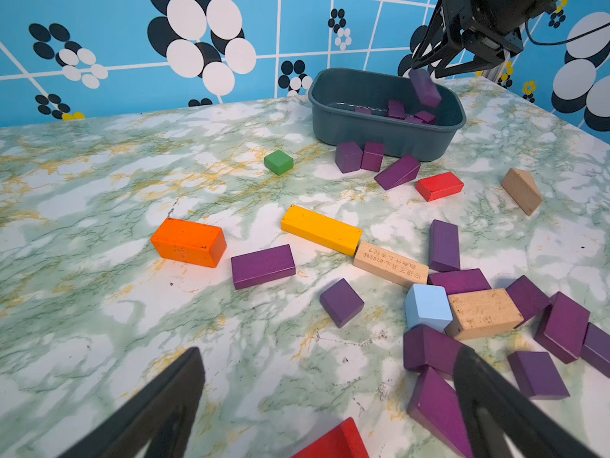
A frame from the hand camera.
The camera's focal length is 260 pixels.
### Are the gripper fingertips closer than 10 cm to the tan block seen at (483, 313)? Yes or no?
no

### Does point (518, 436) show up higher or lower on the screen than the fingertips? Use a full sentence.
Point (518, 436) is lower in the frame.

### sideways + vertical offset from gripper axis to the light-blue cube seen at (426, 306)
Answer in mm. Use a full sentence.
It's 90 mm right and 80 mm down in the gripper's frame.

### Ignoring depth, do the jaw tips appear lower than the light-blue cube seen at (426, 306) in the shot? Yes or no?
Yes.

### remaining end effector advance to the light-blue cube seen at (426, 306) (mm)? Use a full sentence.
Along the tool axis, the light-blue cube seen at (426, 306) sits beyond the tool tip by 103 mm.

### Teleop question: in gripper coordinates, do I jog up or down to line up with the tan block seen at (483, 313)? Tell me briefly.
You'd move down.

